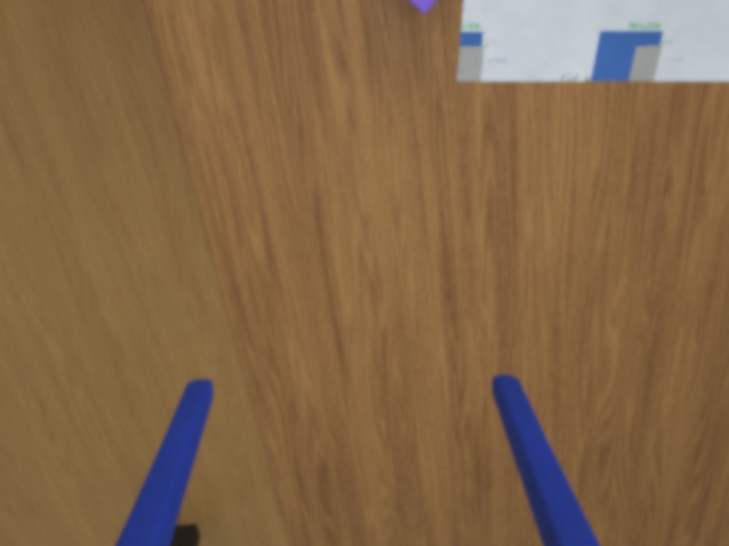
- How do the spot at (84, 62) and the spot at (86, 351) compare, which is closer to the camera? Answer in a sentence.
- Depth-wise, of the spot at (84, 62) and the spot at (86, 351), the nearer is the spot at (84, 62).
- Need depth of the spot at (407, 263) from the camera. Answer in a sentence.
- The camera sees the spot at (407, 263) at a depth of 48.3 centimetres.
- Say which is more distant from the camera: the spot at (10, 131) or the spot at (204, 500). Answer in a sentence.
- Given the spot at (10, 131) and the spot at (204, 500), the farther one from the lens is the spot at (204, 500).
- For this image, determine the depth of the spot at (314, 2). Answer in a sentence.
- The estimated depth of the spot at (314, 2) from the camera is 38.8 centimetres.
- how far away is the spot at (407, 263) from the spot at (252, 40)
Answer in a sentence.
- The distance separating the spot at (252, 40) and the spot at (407, 263) is roughly 19.7 centimetres.
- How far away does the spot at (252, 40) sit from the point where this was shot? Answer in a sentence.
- The distance between the lens and the spot at (252, 40) is 39.7 centimetres.
